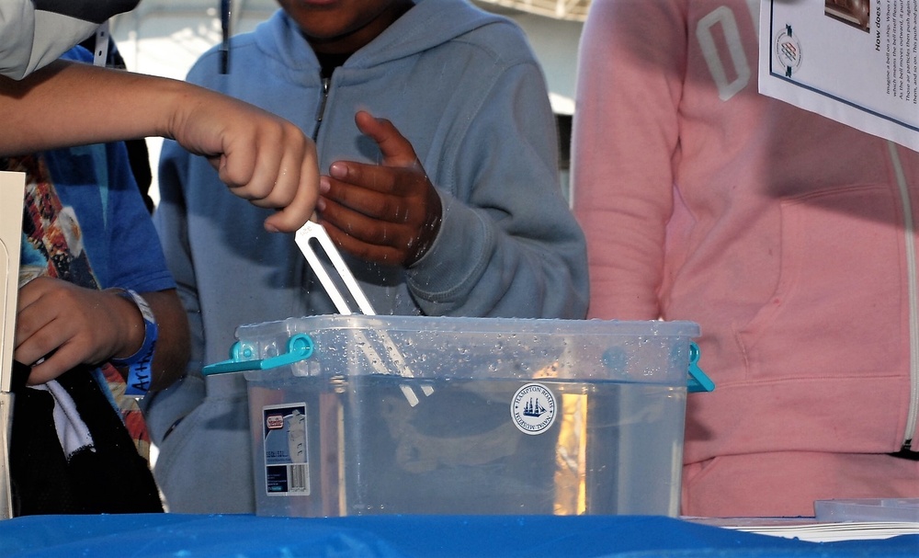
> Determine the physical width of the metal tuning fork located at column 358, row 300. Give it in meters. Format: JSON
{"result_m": 0.023}
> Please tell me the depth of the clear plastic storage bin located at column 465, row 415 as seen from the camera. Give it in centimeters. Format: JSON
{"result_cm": 110.6}
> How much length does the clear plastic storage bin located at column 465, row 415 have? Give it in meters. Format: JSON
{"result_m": 0.339}
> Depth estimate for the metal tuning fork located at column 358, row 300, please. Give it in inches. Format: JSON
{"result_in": 47.2}
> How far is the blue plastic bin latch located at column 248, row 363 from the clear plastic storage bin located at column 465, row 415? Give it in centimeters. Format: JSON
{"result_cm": 15.8}
